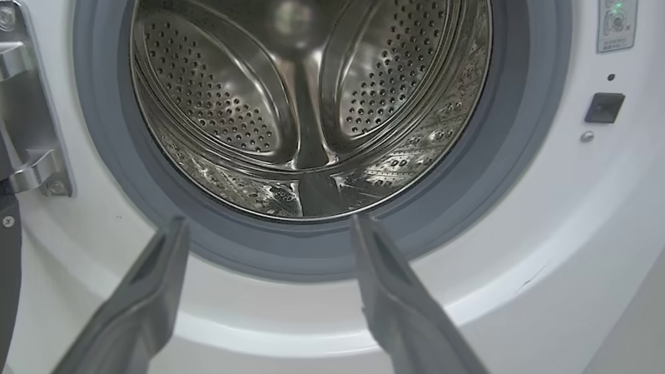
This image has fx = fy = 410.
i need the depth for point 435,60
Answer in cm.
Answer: Close to 70.0 centimeters.
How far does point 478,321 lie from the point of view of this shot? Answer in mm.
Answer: It's about 404 millimeters away.
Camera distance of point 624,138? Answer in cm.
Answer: That's 33.9 centimeters.
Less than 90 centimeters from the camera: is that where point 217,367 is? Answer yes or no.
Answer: Yes.
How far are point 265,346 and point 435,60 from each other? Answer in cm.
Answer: It comes to 52.4 centimeters.
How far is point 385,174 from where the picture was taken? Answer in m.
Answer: The camera is 0.685 meters from point 385,174.
